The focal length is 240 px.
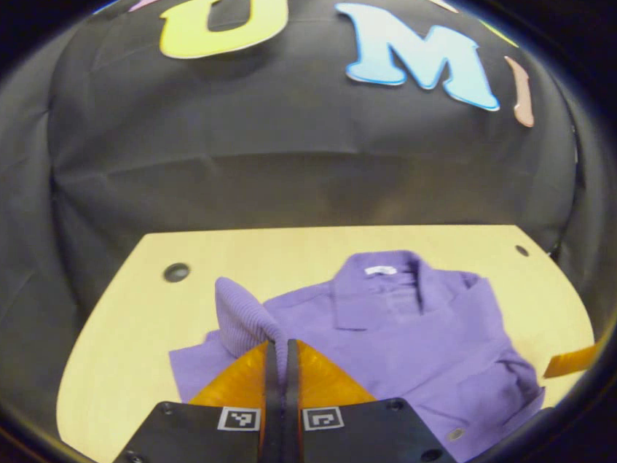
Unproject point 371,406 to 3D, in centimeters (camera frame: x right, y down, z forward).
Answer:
(2.7, 7.3, 6.2)

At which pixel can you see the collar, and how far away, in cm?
[379, 288], 34.5 cm

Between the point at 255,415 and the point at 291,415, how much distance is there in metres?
0.015

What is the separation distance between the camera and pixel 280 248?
1.513 ft

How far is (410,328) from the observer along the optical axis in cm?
27.3

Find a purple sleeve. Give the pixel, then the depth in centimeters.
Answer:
(241, 318), 15.0 centimeters

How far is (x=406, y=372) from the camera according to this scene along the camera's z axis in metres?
0.211

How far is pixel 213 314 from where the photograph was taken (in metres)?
0.301

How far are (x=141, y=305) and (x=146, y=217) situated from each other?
0.332 metres

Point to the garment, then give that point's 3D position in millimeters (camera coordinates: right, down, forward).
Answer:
(419, 342), at (152, 161, 252)

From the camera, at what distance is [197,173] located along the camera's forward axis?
472 millimetres

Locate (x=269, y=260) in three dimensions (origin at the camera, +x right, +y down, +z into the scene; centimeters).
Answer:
(-7.1, 6.1, 42.5)

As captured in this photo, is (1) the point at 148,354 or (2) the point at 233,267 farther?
(2) the point at 233,267

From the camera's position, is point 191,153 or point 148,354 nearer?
point 148,354

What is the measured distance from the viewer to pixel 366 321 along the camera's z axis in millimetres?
287

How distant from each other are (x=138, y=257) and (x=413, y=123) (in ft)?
2.324

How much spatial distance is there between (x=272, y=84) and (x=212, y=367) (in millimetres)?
542

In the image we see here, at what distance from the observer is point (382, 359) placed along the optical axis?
0.230 meters

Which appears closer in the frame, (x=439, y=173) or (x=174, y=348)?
(x=174, y=348)

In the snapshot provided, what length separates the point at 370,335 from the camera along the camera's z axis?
266 mm
